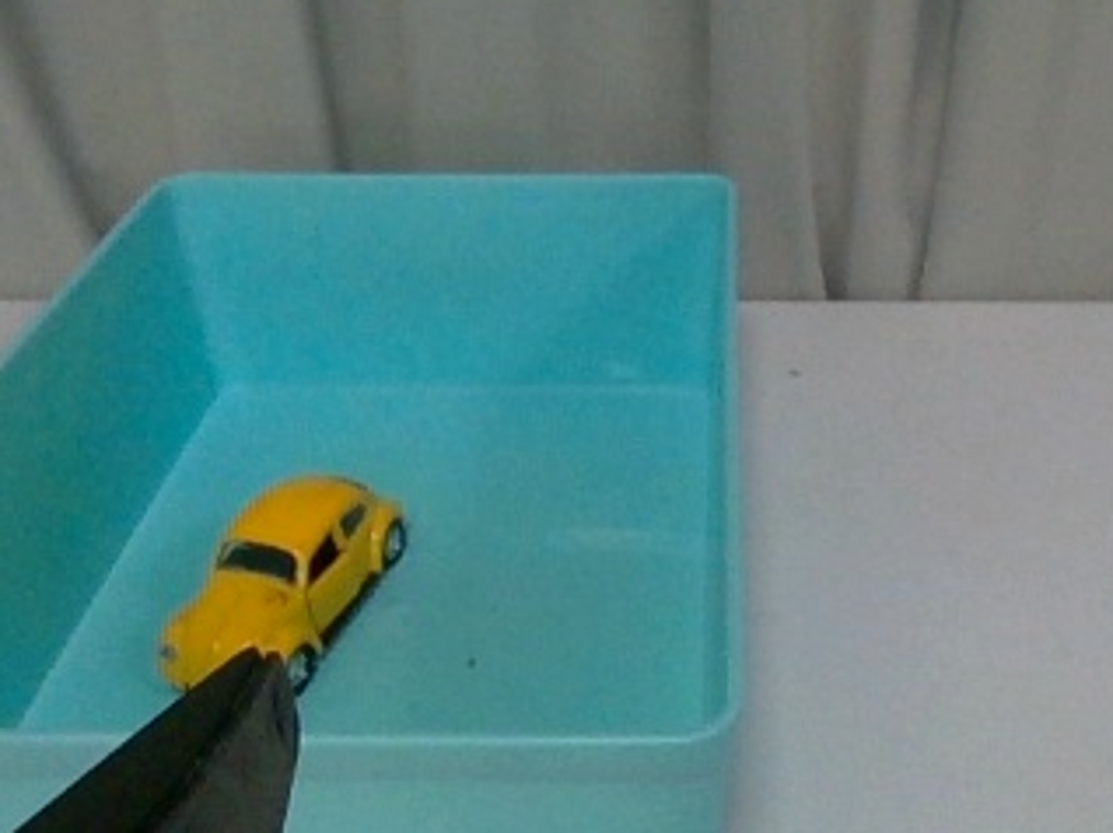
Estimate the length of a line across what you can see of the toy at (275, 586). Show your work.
Physical size ≈ 4.7 cm
Endpoints: (220, 546), (335, 631)
Size in the image = √((335 - 220)² + (631 - 546)²) = 143 px
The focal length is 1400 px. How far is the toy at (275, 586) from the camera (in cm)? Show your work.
Depth = focal length · physical size / size in the image = 1400 · 4.7 / 143 = 46.0 cm
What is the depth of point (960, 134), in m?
0.626
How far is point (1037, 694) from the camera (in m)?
0.461
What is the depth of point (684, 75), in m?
0.613
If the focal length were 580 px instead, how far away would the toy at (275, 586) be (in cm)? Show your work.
Depth = focal length · physical size / size in the image = 580 · 4.7 / 143 = 19.1 cm
